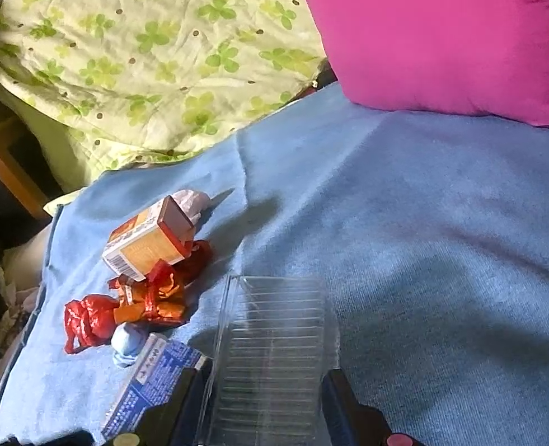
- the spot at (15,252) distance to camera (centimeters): 83.4
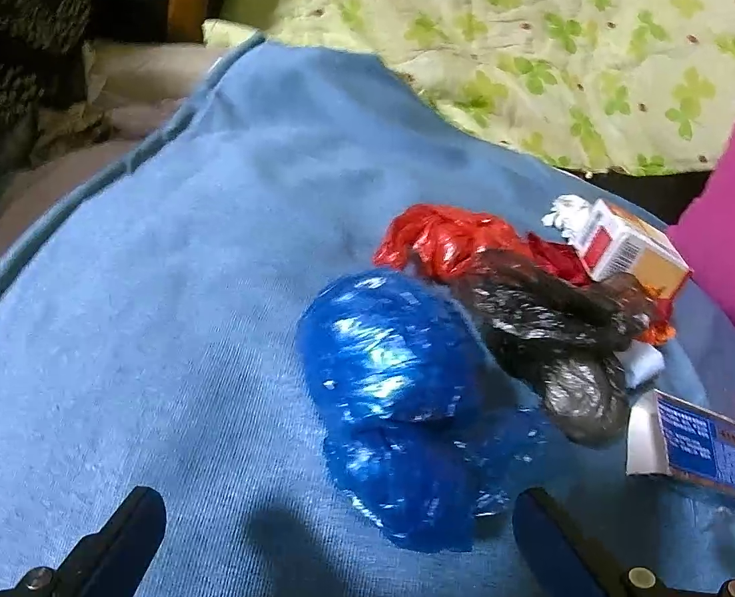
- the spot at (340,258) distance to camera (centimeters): 25.6
